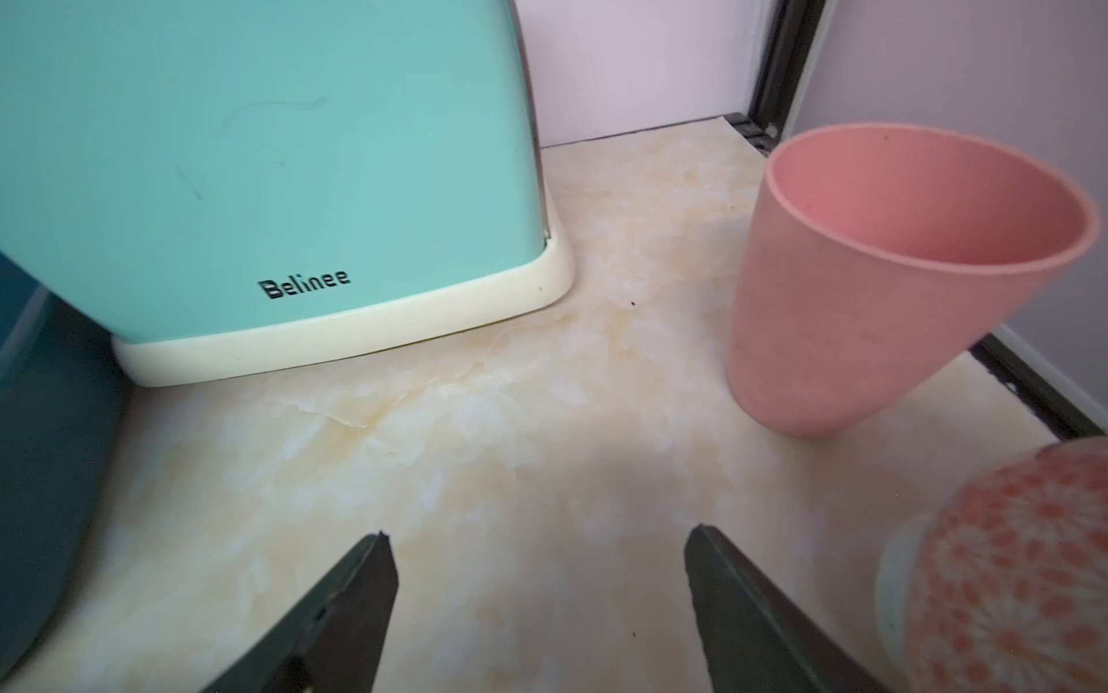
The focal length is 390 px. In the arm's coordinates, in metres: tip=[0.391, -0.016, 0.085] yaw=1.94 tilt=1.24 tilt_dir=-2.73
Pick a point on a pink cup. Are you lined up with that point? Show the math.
Pink cup: pixel (869, 301)
Where the gripper would land if lowered vertically: (565, 624)
Gap right in the picture: about 0.100 m
Gap up in the picture: about 0.060 m
Picture right, in the arm's axes = (cos(yaw), sin(yaw)) = (cos(1.94), sin(1.94)) = (-0.361, 0.933)
Picture up, in the arm's axes = (-sin(yaw), cos(yaw)) = (-0.933, -0.361)
Move = gap right * picture right + gap up * picture up = 0.100 * (-0.361, 0.933) + 0.060 * (-0.933, -0.361) = (-0.092, 0.072) m
Goal = tip + move = (0.391, -0.016) + (-0.092, 0.072) = (0.299, 0.056) m
Distance to move = sqrt((-0.092)^2 + 0.072^2) = 0.117 m
Lined up (within 0.02 m)? 0.117 >= 0.02, so no
